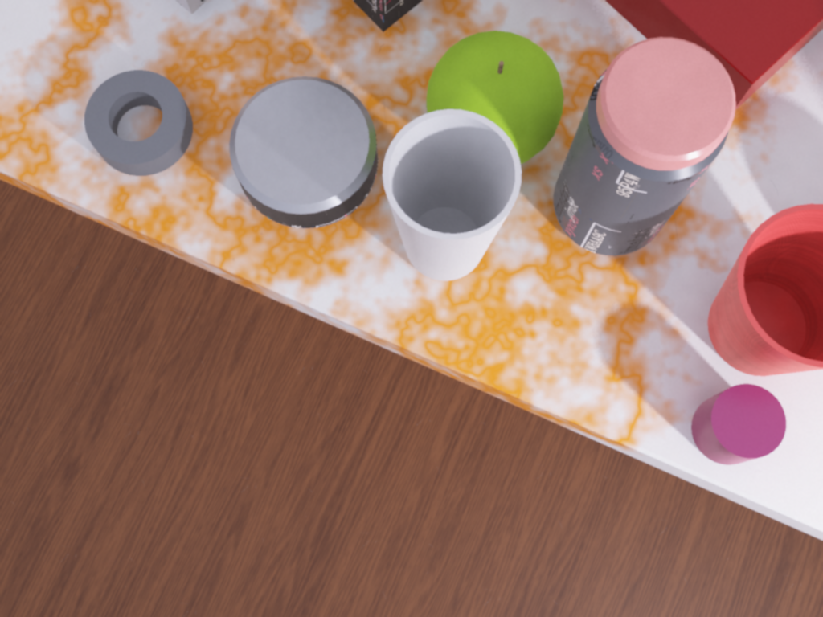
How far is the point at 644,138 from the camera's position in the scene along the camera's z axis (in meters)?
0.46

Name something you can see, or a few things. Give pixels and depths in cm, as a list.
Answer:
- cylinder [739,425]: 53.7 cm

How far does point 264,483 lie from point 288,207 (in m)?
0.71

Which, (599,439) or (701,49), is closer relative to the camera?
(701,49)

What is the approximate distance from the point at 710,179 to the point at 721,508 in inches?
27.67

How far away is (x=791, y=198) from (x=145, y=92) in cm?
39.2

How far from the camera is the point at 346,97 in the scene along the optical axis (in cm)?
58.7

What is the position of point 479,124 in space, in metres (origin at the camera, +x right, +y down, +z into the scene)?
(0.034, -0.091, 0.504)

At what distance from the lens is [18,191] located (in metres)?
1.30

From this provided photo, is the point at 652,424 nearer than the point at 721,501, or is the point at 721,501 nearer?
the point at 652,424

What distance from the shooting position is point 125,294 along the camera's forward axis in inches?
50.09

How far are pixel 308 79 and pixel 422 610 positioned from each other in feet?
2.52

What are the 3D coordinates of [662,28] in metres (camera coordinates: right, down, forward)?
(0.152, -0.169, 0.612)

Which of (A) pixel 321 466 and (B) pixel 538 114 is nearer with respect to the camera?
(B) pixel 538 114

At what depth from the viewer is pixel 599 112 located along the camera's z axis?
47.2 centimetres

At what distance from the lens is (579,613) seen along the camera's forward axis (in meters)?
1.18

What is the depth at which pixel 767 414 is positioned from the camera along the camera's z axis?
0.54m

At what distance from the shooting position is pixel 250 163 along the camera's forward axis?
1.894ft
